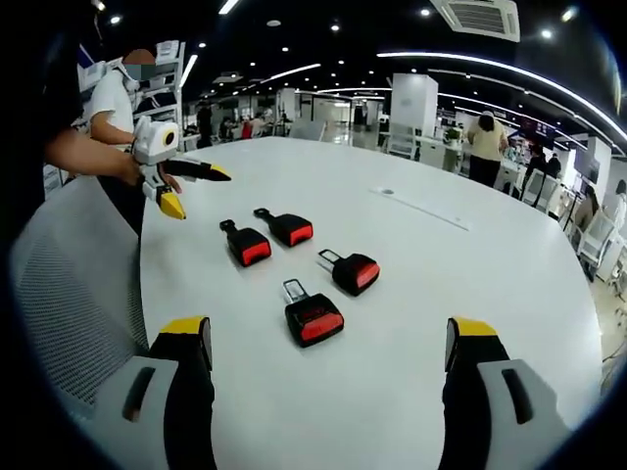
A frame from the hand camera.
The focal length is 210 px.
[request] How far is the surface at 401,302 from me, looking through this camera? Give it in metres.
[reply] About 0.248 metres from the camera.
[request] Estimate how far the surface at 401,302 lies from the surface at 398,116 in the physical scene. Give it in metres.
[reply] It's about 5.101 metres.
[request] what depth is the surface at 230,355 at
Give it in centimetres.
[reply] The camera is 17.4 centimetres from the surface at 230,355.
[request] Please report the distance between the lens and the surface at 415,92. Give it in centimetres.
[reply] About 363.1 centimetres.
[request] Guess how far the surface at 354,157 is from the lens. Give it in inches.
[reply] Around 41.9 inches.
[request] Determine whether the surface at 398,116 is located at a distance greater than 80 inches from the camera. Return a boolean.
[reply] true
